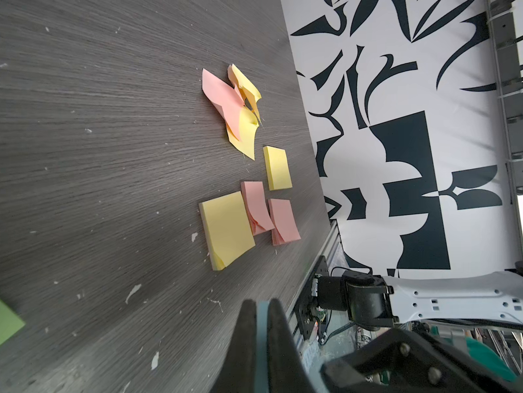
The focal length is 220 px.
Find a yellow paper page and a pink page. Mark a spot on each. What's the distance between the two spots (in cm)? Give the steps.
Yellow paper page: at (224, 216), depth ≈ 27.5 cm
Pink page: at (220, 93), depth ≈ 30.4 cm
Gap across the image ≈ 15.6 cm
Depth gap = 30.4 - 27.5 = 2.9 cm
Total distance = √(gap across the image² + depth gap²) = √(15.6² + 2.9²) = 15.9 cm
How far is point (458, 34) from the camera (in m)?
0.527
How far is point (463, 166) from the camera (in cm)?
57.1
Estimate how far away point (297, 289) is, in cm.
43.2
